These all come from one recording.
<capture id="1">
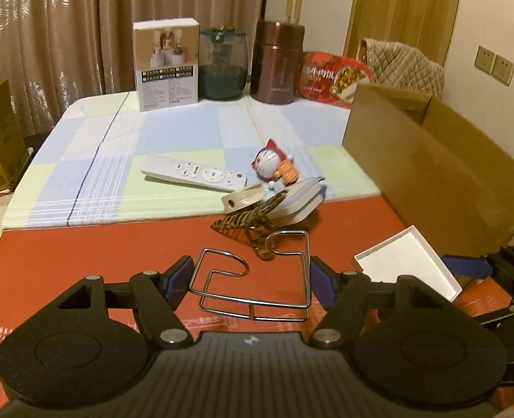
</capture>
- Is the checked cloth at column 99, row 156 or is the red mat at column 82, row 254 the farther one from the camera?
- It would be the checked cloth.
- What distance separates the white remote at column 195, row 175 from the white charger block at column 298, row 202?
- Just about 14.9 centimetres.
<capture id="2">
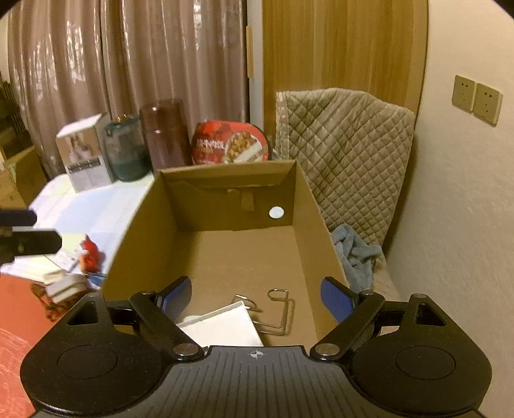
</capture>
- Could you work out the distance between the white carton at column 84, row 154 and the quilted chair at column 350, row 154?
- roughly 71.8 centimetres
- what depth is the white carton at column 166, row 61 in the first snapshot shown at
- Somewhere near 44.3 centimetres.
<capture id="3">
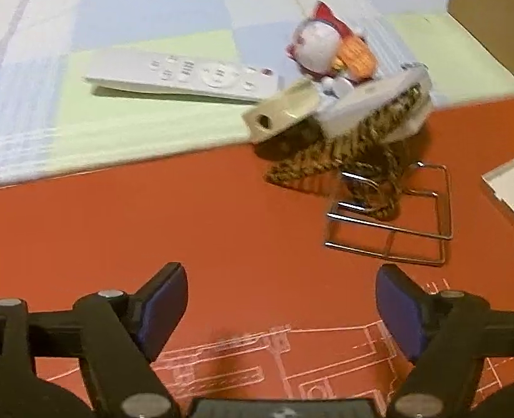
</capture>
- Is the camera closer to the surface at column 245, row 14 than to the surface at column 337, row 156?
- no
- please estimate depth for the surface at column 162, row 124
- It's about 31.5 centimetres away.
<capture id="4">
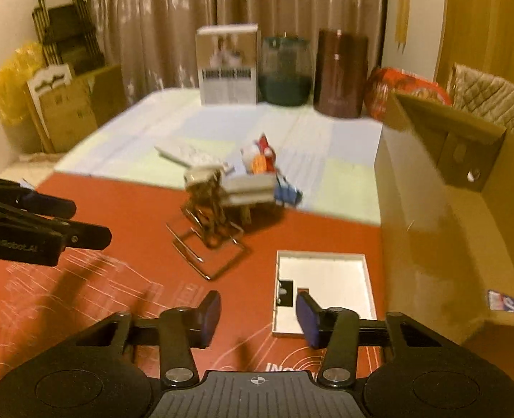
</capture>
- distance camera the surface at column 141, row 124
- I'd say 53.4 centimetres.
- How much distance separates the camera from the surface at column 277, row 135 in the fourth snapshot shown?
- 46.5 centimetres or so.
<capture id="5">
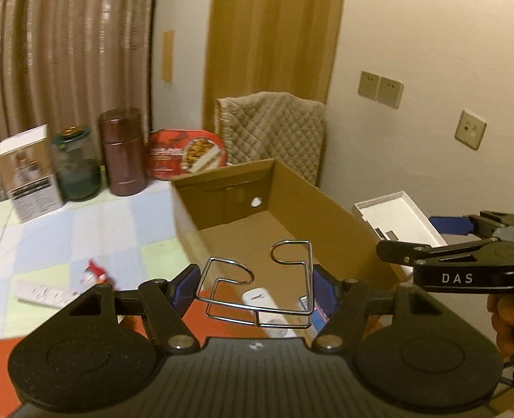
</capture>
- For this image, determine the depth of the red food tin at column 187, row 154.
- 60.9 centimetres, roughly.
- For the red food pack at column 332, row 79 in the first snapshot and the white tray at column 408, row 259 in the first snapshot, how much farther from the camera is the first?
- It's 36.6 centimetres farther away.
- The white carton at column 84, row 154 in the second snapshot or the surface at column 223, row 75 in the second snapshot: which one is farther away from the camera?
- It would be the surface at column 223, row 75 in the second snapshot.
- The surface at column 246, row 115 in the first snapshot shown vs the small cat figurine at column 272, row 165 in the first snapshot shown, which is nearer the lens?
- The small cat figurine at column 272, row 165 in the first snapshot shown, it seems.
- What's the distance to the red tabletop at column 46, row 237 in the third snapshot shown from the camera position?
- Estimated at 26.0 centimetres.
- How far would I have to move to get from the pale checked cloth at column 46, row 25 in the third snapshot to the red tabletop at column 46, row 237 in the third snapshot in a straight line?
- Estimated: 25.4 centimetres.
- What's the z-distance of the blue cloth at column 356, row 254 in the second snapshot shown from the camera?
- Looks like 65.0 centimetres.
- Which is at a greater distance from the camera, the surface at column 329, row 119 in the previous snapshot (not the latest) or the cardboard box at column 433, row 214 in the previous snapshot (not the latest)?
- The more distant is the surface at column 329, row 119 in the previous snapshot (not the latest).
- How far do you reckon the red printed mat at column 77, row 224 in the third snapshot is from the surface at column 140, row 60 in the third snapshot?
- 14.0 centimetres
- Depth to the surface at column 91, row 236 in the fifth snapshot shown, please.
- Somewhere near 43.6 centimetres.
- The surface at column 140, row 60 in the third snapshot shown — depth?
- It's about 33.3 centimetres away.
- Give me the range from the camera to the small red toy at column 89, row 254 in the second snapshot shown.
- Its depth is about 34.2 centimetres.
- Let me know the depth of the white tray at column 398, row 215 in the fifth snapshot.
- Around 23.8 centimetres.
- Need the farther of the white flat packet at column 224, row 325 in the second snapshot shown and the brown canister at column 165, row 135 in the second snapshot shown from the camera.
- The brown canister is farther.
